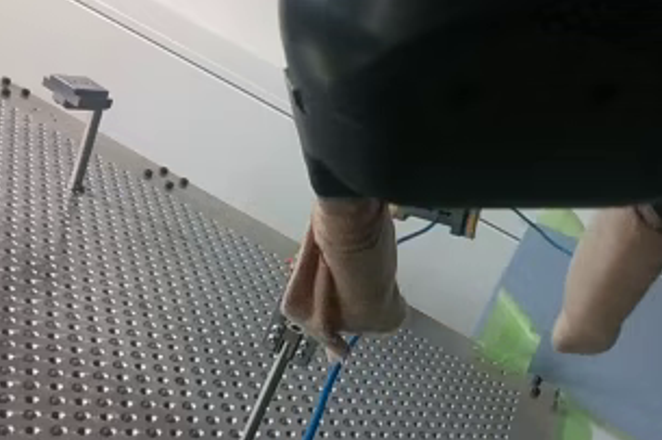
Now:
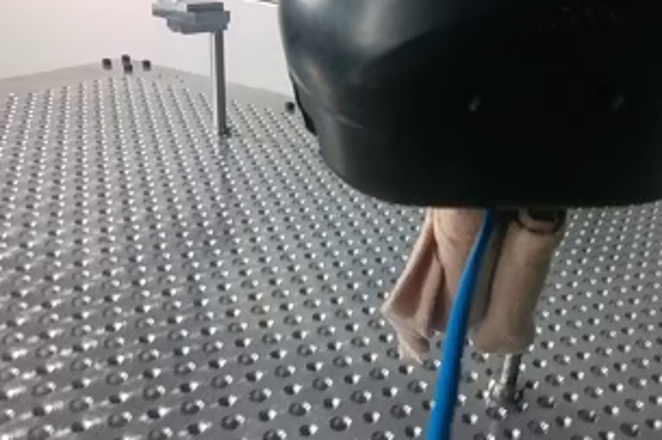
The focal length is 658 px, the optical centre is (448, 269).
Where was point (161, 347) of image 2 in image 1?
out of view
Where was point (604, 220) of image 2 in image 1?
[378, 344]
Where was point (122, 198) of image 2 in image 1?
out of view
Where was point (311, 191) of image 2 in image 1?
[137, 267]
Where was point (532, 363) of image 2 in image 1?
out of view
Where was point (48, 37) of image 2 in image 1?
out of view
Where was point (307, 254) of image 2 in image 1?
[112, 329]
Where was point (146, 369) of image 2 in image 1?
out of view
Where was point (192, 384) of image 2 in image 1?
out of view
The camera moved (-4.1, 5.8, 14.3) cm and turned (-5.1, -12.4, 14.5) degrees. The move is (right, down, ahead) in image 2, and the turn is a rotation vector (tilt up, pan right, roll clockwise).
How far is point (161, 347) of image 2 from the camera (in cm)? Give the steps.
Match in image 1: out of view, so can't triangulate
Depth ≈ 31.8 cm
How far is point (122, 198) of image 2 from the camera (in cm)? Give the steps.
Match in image 1: out of view, so can't triangulate
Depth ≈ 45.8 cm
